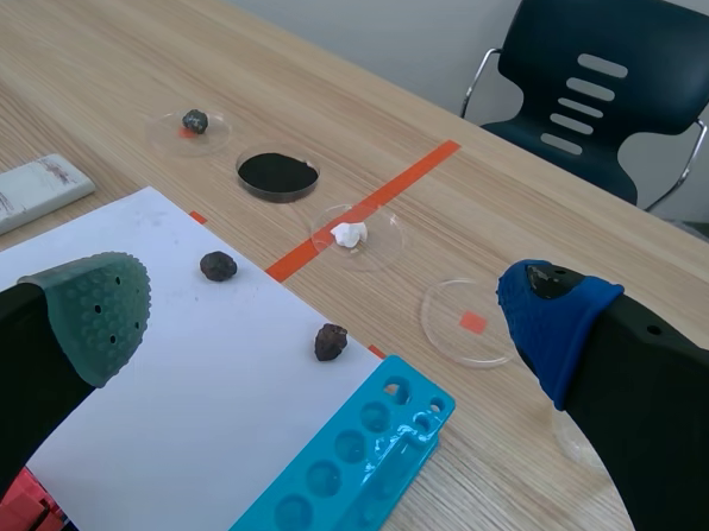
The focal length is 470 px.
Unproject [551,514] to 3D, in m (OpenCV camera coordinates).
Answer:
(0.132, 0.168, 0.306)

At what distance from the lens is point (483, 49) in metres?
1.32

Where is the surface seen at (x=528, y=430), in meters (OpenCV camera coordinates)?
(0.131, 0.125, 0.345)

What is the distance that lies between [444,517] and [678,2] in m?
1.42

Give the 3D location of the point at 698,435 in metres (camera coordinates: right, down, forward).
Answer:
(0.050, 0.025, 0.065)

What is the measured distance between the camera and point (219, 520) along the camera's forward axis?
28.0cm

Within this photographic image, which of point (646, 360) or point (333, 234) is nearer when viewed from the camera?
point (646, 360)

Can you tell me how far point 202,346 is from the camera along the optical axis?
358 millimetres

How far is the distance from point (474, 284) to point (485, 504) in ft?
0.64

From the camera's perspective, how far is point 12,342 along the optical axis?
0.255 feet

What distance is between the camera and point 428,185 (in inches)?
20.89

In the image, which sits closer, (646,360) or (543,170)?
(646,360)

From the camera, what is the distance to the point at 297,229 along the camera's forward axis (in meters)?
0.46

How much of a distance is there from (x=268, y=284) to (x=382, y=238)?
12.4cm

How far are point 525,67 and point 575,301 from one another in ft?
3.80

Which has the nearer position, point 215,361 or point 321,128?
point 215,361

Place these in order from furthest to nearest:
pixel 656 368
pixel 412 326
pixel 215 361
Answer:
pixel 412 326
pixel 215 361
pixel 656 368

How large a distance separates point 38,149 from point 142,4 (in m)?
0.40

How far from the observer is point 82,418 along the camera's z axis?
31.1 centimetres

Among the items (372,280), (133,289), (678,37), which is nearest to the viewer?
(133,289)

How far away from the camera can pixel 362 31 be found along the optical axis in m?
1.34

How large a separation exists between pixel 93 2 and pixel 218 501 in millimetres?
782

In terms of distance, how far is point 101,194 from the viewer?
1.491ft
